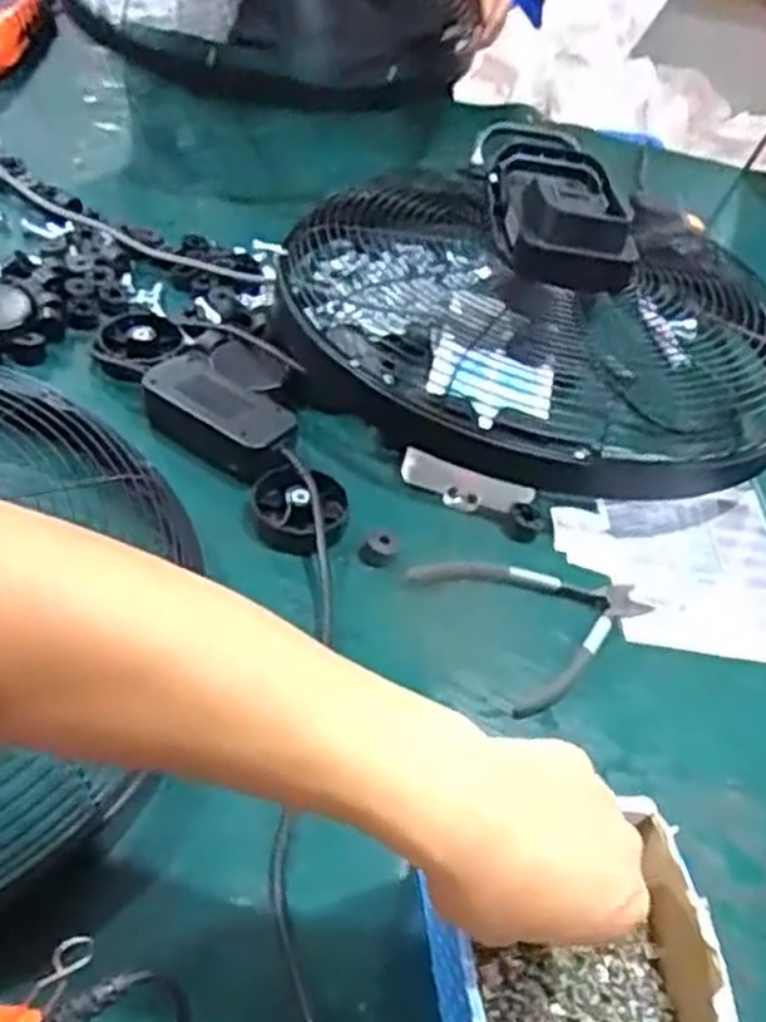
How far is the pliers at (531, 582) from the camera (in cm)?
63.0
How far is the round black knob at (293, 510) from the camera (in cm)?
65.0
